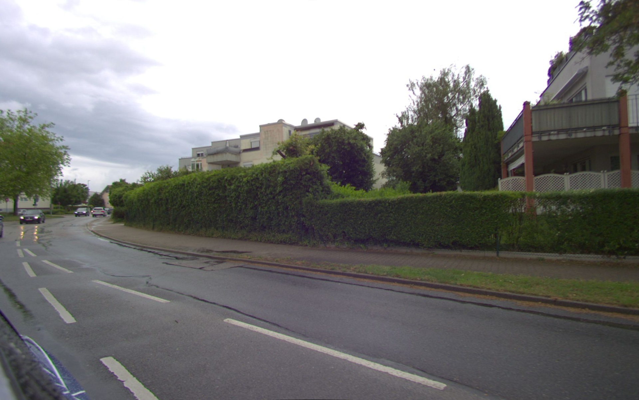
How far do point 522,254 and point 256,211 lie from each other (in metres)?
9.68

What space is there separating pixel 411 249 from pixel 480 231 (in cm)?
197

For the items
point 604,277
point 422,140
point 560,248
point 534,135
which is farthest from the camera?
point 422,140

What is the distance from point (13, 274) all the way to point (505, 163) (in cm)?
1905

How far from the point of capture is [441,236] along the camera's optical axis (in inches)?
373

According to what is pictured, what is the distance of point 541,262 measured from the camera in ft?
25.8

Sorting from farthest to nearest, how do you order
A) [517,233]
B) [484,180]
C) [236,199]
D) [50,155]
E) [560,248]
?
1. [50,155]
2. [484,180]
3. [236,199]
4. [517,233]
5. [560,248]

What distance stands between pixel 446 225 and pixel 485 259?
1.33m

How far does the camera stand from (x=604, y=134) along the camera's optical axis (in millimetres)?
10699

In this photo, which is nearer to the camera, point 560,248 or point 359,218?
point 560,248

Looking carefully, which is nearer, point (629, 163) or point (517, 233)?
point (517, 233)

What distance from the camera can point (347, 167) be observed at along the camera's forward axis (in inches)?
885

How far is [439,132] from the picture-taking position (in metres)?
24.6

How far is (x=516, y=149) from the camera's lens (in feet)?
44.1

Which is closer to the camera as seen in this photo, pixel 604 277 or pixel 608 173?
pixel 604 277

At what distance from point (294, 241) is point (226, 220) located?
498 centimetres

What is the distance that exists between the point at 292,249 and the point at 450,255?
501 cm

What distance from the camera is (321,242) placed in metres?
11.5

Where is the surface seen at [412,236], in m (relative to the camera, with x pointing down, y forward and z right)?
(1.08, 9.89, 2.93)

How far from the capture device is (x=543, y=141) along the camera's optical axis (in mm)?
11684

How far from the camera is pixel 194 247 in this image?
495 inches

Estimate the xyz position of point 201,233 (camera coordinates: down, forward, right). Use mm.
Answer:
(1693, 16600, -5637)

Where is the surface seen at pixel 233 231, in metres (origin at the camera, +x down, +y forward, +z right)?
(1.44, 15.28, -3.72)
